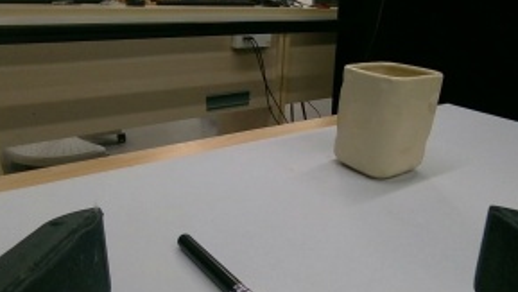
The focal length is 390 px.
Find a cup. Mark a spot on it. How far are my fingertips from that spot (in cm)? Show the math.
Where the fingertips would meet: pixel (282, 225), depth ≈ 11.4 cm
Cup: pixel (388, 119), depth ≈ 37.8 cm
Forward = object depth - fingertip depth = 37.8 - 11.4 = 26.4 cm
Right of the fingertips ≈ 12.5 cm
Down from the fingertips ≈ -8.6 cm
Total distance = sqrt(forward^2 + right^2 + down^2) = sqrt(26.4^2 + 12.5^2 + (-8.6)^2) = 30.4 cm
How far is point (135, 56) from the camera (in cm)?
137.2
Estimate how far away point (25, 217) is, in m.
0.328
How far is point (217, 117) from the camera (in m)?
1.761
